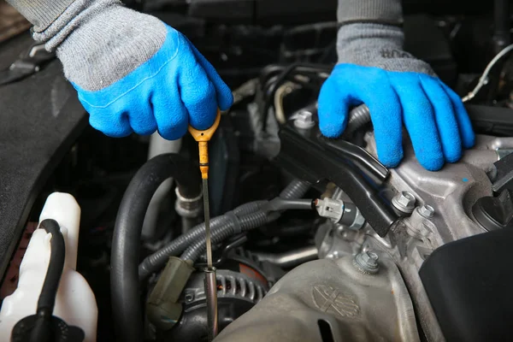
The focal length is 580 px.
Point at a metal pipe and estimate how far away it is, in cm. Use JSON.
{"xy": [290, 256], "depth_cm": 69.7}
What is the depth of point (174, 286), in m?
0.587
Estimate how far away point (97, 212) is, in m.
0.697
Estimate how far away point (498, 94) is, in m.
0.817
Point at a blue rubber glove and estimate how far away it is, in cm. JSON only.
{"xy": [395, 101], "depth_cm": 59.8}
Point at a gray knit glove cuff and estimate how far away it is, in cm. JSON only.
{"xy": [377, 48], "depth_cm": 69.4}
